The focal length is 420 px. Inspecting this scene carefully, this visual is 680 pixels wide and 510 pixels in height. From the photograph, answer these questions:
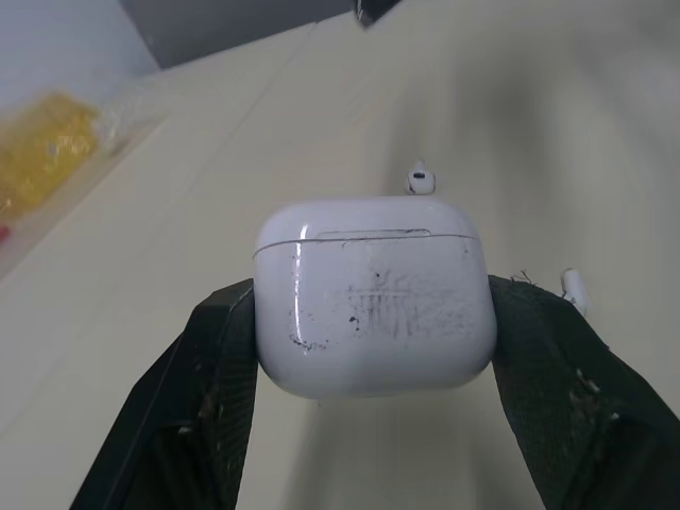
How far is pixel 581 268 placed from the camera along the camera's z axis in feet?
0.540

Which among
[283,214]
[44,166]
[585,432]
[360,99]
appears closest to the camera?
[585,432]

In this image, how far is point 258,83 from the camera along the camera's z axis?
47.7cm

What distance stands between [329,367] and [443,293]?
2.7cm

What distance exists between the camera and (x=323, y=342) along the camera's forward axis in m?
0.079

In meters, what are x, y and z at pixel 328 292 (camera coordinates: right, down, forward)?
(-0.002, 0.007, 0.083)

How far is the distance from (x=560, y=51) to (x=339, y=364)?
30.7 centimetres

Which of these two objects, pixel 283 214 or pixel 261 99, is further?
pixel 261 99

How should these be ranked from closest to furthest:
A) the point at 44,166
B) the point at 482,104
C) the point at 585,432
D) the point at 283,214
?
the point at 585,432, the point at 283,214, the point at 482,104, the point at 44,166

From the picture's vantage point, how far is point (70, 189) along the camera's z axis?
0.440 metres

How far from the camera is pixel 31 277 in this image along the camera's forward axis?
0.336 meters

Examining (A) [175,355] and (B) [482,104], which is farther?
(B) [482,104]

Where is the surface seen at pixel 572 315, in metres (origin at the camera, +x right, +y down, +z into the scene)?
(0.041, 0.010, 0.073)

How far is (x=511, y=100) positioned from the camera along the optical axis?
0.872 feet

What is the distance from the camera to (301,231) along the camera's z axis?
3.52 inches

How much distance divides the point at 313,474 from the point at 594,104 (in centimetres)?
24.2

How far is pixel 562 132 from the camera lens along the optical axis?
228 millimetres

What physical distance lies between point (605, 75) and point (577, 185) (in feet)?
0.347

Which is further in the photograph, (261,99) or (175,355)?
(261,99)

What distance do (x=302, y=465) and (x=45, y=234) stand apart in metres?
0.371

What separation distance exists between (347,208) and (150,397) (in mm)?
53

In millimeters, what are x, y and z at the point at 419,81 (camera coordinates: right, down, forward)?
(62, -139, 331)

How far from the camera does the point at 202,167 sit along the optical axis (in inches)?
14.44
